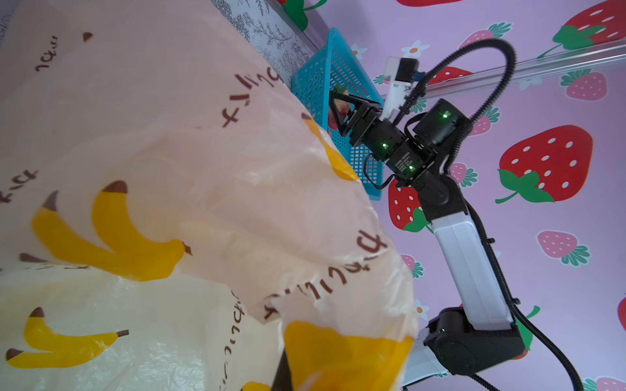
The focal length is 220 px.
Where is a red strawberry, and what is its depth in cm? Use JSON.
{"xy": [544, 165], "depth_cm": 57.3}
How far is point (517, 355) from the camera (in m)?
0.304
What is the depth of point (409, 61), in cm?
34.2
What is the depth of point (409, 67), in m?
0.344
